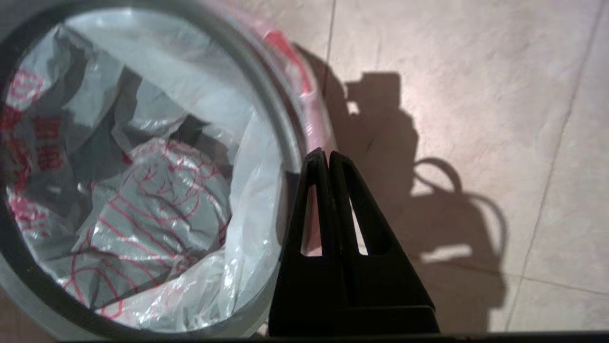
The distance from the camera to the surface at (502, 262) is forty centimetres.
Relative to the camera, the surface at (424, 247) sits at a depth of forty-two centimetres.
The direct distance between the surface at (562, 54) and the surface at (424, 247) works out to twenty-eight centimetres.
The surface at (562, 54) has a depth from the camera of thirty-four centimetres.
Seen from the camera, the surface at (268, 82) lies at a depth of sixteen centimetres.
